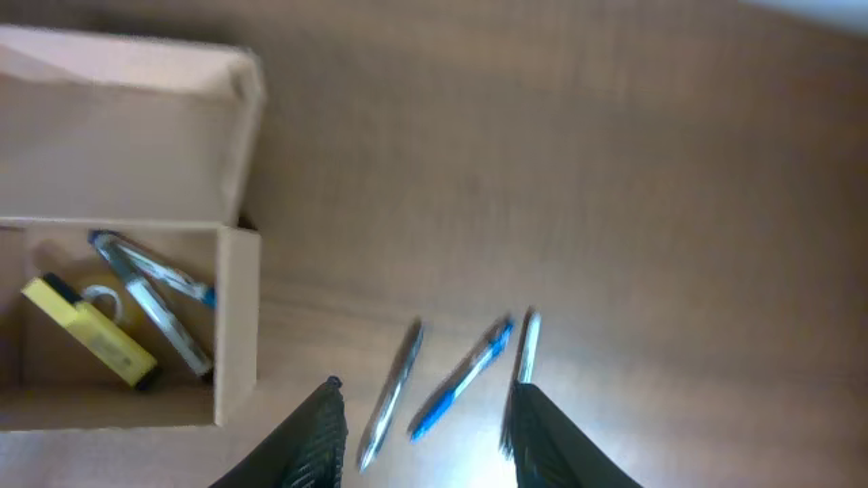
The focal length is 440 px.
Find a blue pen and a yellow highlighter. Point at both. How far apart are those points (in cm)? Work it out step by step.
Blue pen: at (490, 346), depth ~ 41.9 cm
Yellow highlighter: at (118, 351), depth ~ 34.4 cm
Offset in the image plane ~ 30.4 cm
Depth offset = 41.9 - 34.4 = 7.5 cm
Straight-line distance = sqrt(offset in the image plane**2 + depth offset**2) = sqrt(30.4**2 + 7.5**2) = 31.3 cm
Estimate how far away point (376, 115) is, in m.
0.41
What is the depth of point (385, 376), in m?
0.41
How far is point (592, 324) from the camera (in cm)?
43.7
